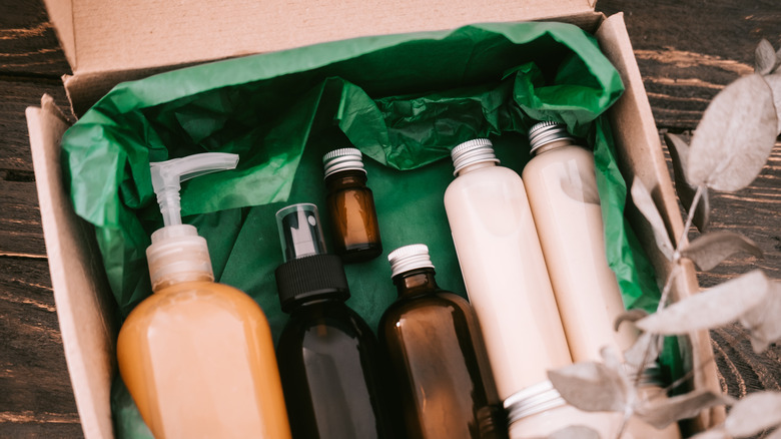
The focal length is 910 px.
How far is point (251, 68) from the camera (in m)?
0.414
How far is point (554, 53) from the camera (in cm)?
46.0
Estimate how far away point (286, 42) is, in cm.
42.7
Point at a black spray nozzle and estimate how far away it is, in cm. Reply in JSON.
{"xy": [306, 260], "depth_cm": 42.2}
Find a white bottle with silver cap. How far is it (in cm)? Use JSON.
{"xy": [503, 269], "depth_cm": 43.1}
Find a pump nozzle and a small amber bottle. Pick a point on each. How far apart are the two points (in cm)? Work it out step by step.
Pump nozzle: pixel (182, 173), depth ≈ 42.7 cm
Small amber bottle: pixel (350, 206), depth ≈ 45.0 cm
Gap across the image ≈ 7.9 cm
Depth gap = 45.0 - 42.7 = 2.3 cm
Distance = sqrt(gap across the image^2 + depth gap^2) = sqrt(7.9^2 + 2.3^2) = 8.2 cm
